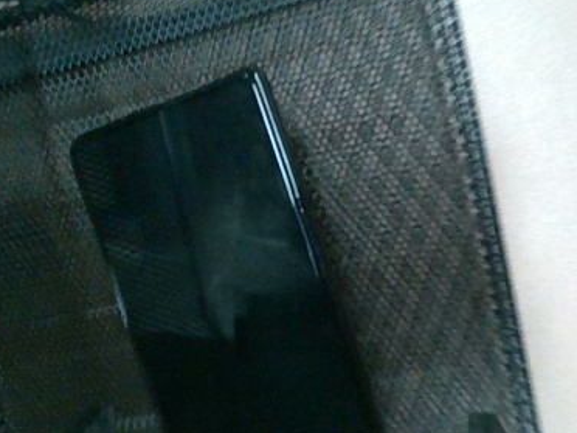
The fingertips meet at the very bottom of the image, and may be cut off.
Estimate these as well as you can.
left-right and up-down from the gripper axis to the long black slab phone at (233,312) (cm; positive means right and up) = -2.5, 1.7
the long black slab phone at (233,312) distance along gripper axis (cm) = 4.9
